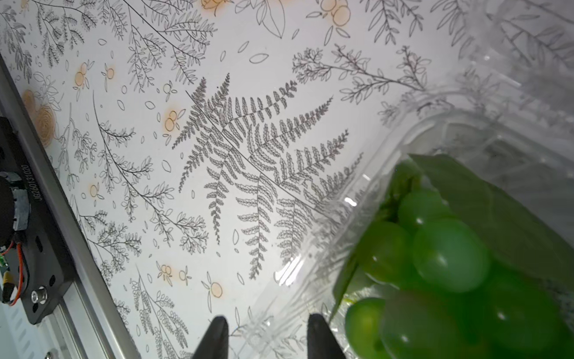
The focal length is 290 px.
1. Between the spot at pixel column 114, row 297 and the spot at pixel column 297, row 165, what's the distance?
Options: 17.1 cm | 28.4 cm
17.1 cm
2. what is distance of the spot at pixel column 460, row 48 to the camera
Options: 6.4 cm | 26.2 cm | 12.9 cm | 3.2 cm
12.9 cm
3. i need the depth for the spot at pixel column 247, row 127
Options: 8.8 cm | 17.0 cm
17.0 cm
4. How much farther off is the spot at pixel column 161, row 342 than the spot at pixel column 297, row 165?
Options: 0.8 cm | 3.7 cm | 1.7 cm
3.7 cm
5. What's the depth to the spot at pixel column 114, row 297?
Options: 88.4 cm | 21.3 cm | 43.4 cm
21.3 cm
